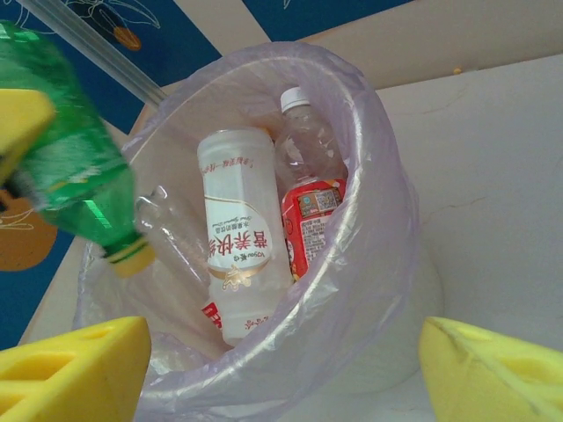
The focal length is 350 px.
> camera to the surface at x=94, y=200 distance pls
8.3 in
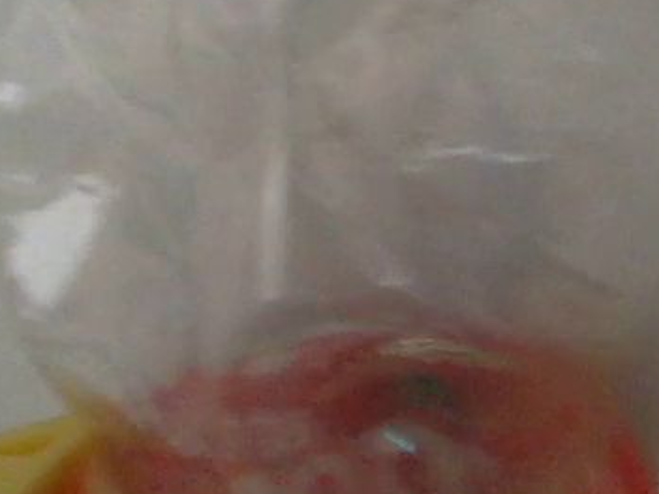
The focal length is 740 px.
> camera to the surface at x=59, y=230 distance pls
4.6 in
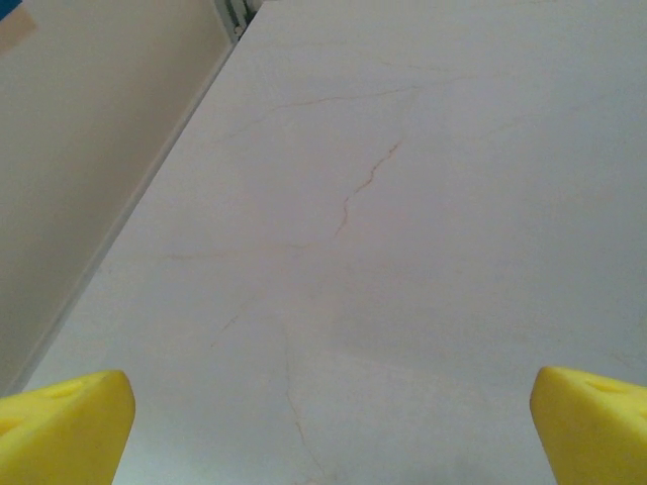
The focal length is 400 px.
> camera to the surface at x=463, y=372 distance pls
8.4 in
